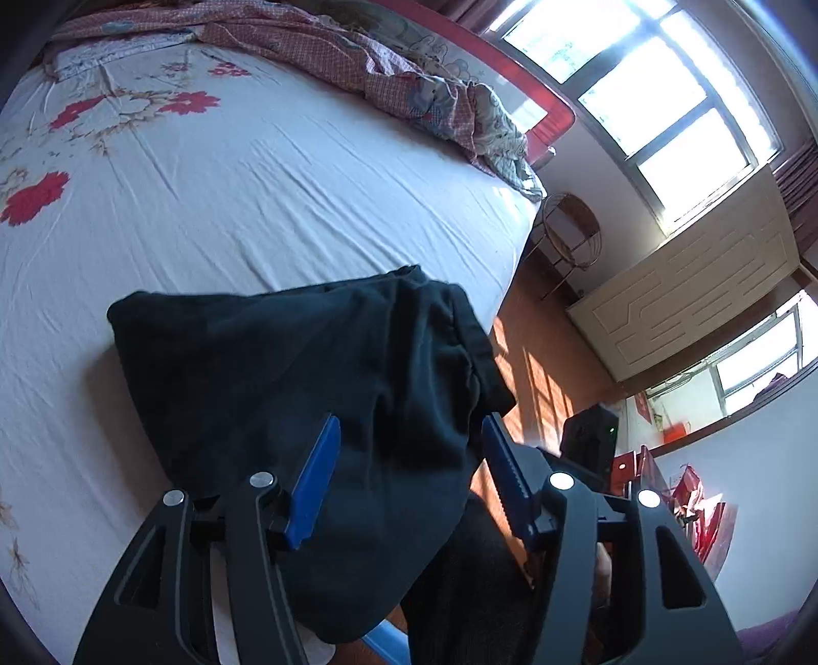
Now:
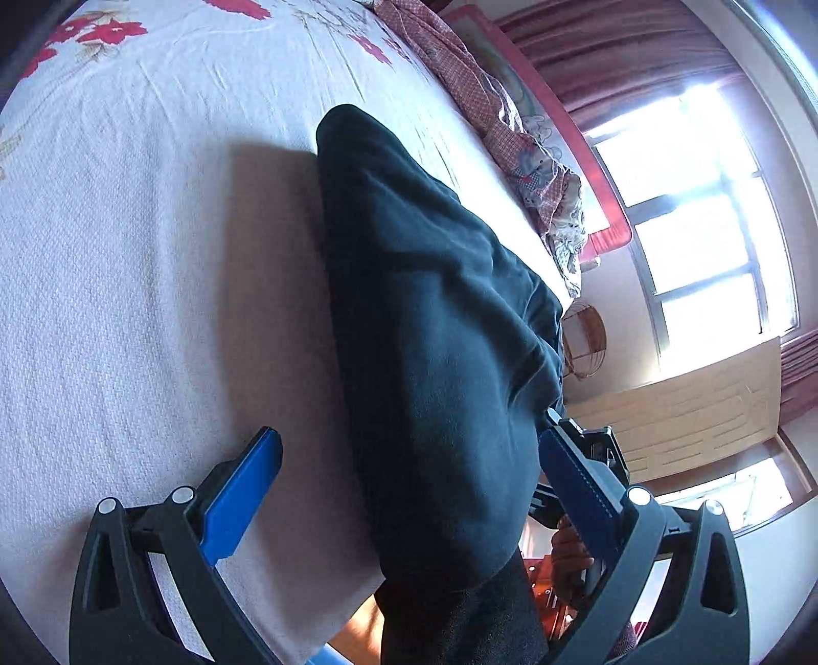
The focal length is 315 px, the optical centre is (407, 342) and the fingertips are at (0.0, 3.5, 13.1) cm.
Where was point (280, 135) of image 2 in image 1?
[109, 338]
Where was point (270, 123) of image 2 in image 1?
[99, 334]
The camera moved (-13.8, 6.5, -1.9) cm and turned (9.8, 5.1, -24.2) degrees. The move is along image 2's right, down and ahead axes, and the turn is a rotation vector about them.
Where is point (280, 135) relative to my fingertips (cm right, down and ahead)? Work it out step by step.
In image 1: (109, 338)
Lens distortion: too large to triangulate
Estimated depth ≈ 16.0 cm
Right of the camera ≈ -8.2 cm
Down from the camera ≈ -13.5 cm
From the fingertips = (right, down, depth) − fingertips = (-8.2, -13.5, 16.0) − (0.0, 3.5, 13.1) = (-8.2, -17.0, 2.9) cm
Between the fingers? no
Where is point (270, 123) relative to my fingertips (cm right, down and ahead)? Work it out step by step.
In image 1: (99, 334)
Lens distortion: too large to triangulate
Estimated depth ≈ 15.4 cm
Right of the camera ≈ -8.9 cm
Down from the camera ≈ -14.3 cm
From the fingertips = (right, down, depth) − fingertips = (-8.9, -14.3, 15.4) − (0.0, 3.5, 13.1) = (-8.9, -17.8, 2.3) cm
Between the fingers? no
